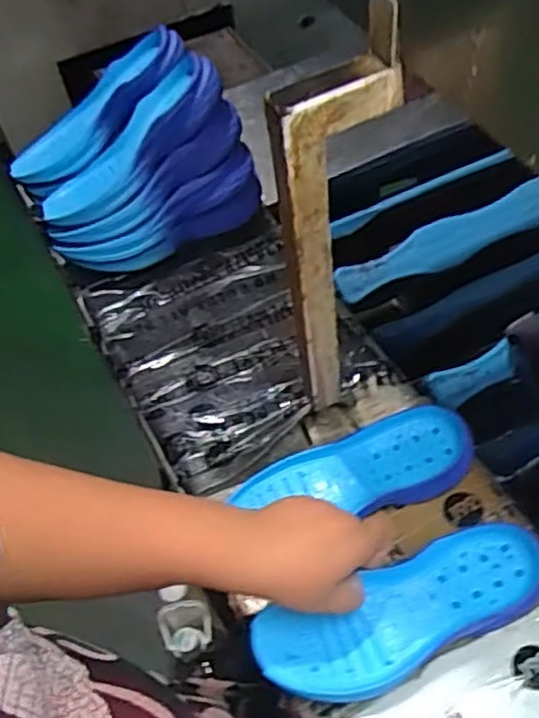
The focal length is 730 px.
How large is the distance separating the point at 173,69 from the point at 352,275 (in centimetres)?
28.7

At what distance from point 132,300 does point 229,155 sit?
0.181 m

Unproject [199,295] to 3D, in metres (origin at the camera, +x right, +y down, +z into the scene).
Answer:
(-0.072, -0.064, 0.775)

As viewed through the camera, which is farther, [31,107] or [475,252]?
[31,107]

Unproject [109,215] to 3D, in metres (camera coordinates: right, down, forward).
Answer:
(-0.160, -0.143, 0.764)

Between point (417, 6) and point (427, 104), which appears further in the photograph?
point (427, 104)

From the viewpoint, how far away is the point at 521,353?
28.07 inches

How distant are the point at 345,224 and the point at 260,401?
0.330m

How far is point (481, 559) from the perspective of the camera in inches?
21.39

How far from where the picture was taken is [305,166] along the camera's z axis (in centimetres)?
43.6

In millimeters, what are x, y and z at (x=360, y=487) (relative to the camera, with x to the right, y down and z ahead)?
(77, 109, 607)

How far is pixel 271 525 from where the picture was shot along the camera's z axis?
489 millimetres

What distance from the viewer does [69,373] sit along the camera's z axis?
1.696 metres

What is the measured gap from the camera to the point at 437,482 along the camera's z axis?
1.963 feet

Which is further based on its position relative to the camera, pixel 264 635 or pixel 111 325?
pixel 111 325

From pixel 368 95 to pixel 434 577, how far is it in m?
0.344

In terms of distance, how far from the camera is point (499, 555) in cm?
54.3

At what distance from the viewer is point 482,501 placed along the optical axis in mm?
602

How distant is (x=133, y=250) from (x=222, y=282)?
0.097m

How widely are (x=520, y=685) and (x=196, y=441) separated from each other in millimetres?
339

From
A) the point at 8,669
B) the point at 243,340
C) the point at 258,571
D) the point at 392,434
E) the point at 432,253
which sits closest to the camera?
the point at 8,669

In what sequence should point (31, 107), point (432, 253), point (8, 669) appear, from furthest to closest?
point (31, 107) > point (432, 253) > point (8, 669)

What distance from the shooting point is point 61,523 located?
0.450 meters
